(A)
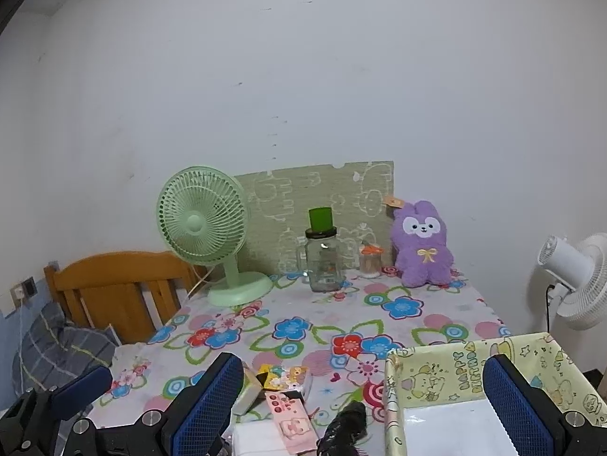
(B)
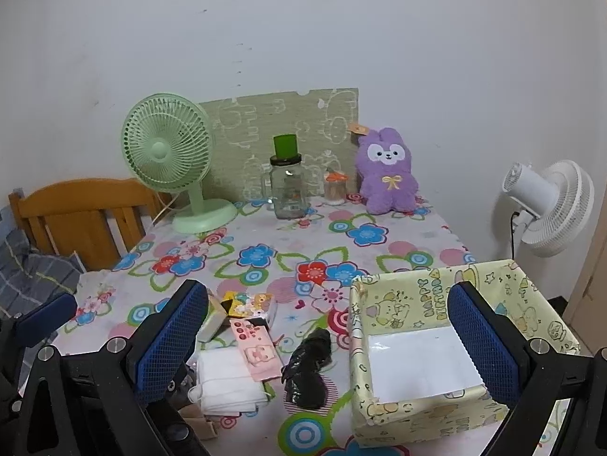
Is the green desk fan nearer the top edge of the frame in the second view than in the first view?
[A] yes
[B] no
[A] yes

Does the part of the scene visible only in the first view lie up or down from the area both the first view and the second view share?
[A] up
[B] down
[A] up

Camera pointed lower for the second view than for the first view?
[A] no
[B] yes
[B] yes

